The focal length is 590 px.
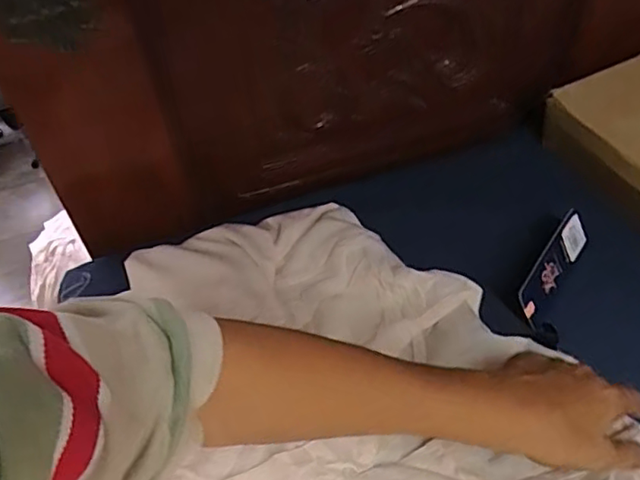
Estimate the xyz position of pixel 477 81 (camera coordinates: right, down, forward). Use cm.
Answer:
(17.7, -17.8, 67.5)

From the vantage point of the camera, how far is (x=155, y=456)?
0.863ft

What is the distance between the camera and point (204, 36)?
64.7 cm

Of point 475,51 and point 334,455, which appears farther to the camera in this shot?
point 475,51

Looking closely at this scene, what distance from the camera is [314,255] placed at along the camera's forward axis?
57.6 cm

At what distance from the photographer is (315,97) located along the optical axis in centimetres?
62.7

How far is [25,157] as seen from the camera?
2.32m

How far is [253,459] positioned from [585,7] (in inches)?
22.69

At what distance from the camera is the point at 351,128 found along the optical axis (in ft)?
2.19

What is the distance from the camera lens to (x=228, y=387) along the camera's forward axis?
0.974 ft

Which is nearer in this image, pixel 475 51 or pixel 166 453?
pixel 166 453

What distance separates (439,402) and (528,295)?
0.696 feet

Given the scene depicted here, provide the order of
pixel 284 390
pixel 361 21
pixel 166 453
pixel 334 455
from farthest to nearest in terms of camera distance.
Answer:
pixel 361 21, pixel 334 455, pixel 284 390, pixel 166 453

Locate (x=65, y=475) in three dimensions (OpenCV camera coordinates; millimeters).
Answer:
(-96, 89, 219)

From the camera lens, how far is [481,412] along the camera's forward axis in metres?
0.34

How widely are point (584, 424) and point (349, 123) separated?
403 mm

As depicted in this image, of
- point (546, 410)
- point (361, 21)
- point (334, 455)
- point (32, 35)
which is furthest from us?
point (361, 21)

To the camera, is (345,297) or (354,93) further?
(354,93)

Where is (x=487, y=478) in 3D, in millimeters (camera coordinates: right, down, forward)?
(118, 169, 426)

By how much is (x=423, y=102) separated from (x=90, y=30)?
35.6 cm

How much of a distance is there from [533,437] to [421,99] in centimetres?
42.1

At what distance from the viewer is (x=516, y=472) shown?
0.43 m

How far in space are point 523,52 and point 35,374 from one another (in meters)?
0.63
